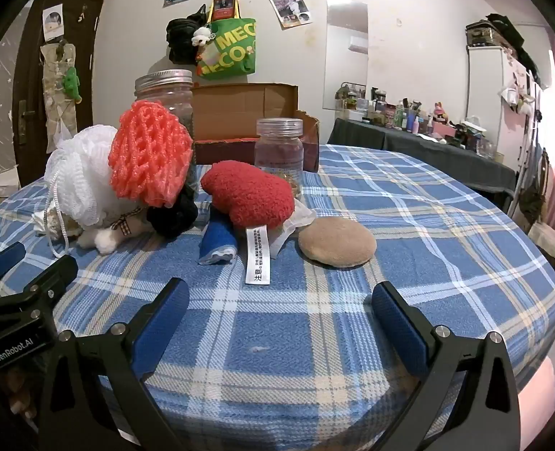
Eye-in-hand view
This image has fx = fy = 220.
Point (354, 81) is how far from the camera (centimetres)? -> 117.3 cm
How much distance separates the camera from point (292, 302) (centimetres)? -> 10.6 cm
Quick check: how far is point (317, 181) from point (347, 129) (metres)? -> 1.032 m
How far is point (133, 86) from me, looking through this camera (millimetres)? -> 1091 mm
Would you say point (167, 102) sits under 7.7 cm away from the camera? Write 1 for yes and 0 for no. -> 0
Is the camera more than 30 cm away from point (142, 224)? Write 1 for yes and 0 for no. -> 0
